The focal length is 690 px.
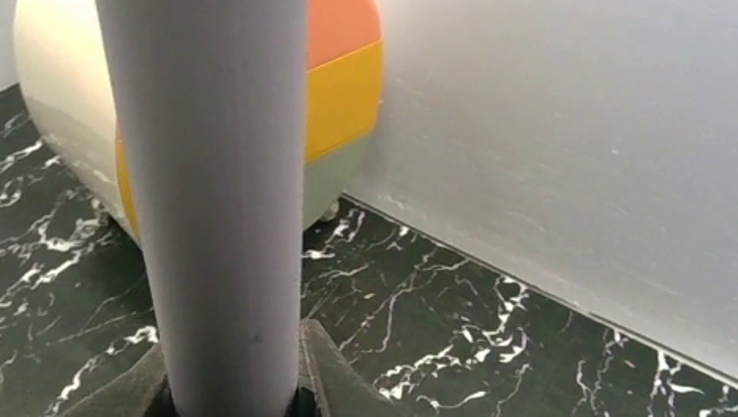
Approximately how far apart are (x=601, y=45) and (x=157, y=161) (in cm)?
46.4

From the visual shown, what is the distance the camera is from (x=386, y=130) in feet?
2.015

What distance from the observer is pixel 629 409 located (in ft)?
1.647

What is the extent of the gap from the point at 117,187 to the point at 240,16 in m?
0.391

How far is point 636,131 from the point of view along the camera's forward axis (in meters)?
0.502

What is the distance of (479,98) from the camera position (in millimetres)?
553

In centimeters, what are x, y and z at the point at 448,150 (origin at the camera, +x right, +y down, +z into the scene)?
(6.4, -4.8, 59.2)

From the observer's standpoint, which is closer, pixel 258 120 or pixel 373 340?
pixel 258 120

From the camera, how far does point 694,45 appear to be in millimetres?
457

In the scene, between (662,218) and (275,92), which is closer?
(275,92)

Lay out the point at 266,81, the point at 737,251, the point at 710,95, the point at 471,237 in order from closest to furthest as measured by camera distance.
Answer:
1. the point at 266,81
2. the point at 710,95
3. the point at 737,251
4. the point at 471,237

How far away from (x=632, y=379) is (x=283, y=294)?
49.4cm

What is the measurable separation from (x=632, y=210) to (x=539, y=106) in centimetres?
10.2

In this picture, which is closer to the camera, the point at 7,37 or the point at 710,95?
the point at 710,95

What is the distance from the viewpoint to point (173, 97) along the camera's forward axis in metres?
0.063

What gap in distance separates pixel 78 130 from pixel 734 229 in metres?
0.445

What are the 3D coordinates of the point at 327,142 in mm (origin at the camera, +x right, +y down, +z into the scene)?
(-33, -50, 531)

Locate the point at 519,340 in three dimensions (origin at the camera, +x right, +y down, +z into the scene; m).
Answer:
(0.114, 0.102, 0.540)

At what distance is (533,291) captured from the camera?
22.86 inches

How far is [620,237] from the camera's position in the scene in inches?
21.43

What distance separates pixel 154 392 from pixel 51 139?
1.495 feet

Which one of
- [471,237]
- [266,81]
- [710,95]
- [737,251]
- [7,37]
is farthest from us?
[7,37]

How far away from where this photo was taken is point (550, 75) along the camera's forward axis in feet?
1.689
